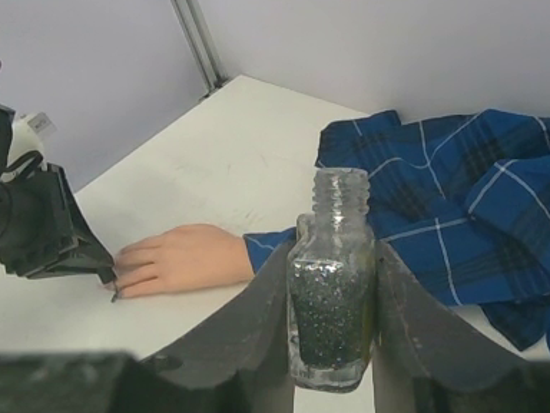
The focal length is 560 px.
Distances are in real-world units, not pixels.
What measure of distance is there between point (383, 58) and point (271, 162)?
0.643ft

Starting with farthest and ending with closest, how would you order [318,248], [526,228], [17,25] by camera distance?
[17,25], [526,228], [318,248]

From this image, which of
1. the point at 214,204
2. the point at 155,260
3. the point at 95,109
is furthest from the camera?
the point at 95,109

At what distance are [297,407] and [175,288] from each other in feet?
0.625

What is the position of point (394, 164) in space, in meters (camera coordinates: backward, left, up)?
(-0.568, -0.124, 0.044)

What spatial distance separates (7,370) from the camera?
3.7 centimetres

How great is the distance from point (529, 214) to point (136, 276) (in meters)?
0.408

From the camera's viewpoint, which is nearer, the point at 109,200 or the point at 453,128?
the point at 453,128

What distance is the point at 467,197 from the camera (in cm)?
46.6

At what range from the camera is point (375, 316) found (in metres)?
0.117

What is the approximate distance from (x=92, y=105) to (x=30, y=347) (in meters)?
0.387

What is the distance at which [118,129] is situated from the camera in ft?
2.987

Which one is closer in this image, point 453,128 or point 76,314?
point 453,128

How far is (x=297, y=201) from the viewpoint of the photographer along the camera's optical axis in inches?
26.33

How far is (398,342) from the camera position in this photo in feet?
0.277

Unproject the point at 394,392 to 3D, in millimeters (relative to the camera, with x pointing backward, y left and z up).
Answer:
(-83, -18, -28)

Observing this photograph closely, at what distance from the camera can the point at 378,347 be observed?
0.393 ft

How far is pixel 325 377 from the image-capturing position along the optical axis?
0.112 metres

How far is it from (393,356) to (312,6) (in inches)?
26.32

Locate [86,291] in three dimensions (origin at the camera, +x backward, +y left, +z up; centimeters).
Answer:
(-65.8, 20.9, -9.5)

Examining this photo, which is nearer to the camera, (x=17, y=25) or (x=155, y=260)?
(x=155, y=260)

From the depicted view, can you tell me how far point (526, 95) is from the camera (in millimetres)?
545

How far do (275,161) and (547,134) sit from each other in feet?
1.158
